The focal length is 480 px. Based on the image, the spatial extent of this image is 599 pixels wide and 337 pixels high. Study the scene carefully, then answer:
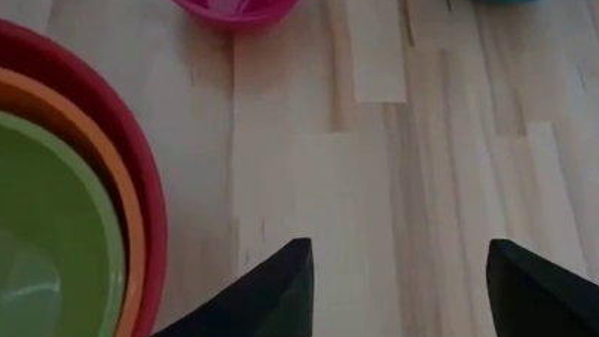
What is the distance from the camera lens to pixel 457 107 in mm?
383

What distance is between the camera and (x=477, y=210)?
352mm

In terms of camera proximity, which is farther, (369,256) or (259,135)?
(259,135)

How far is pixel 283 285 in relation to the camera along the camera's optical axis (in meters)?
0.081

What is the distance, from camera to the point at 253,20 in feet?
1.132

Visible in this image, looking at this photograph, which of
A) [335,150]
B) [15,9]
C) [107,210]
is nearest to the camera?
[107,210]

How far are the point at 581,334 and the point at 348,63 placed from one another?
1.140 ft

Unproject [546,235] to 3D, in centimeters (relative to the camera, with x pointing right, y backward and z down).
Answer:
(18.6, -34.6, 5.0)

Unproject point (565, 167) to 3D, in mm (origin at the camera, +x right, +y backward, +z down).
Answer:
(213, -367, -1)

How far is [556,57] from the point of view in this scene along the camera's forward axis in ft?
1.329

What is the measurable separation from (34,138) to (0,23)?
0.063m

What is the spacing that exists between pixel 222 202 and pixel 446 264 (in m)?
0.165

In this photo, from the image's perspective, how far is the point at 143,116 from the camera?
1.219 ft

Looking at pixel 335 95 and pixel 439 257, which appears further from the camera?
pixel 335 95

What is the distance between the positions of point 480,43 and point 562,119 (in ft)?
0.311

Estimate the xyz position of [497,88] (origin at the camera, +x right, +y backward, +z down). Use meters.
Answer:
(0.166, -0.391, -0.067)

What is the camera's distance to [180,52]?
39.2cm

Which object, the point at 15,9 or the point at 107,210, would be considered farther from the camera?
the point at 15,9

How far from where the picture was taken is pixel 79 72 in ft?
0.848

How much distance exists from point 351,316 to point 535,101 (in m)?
0.235

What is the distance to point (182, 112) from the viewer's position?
0.373 meters

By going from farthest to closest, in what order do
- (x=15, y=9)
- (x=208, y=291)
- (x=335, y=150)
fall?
(x=15, y=9) → (x=335, y=150) → (x=208, y=291)

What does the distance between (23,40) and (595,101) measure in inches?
16.27
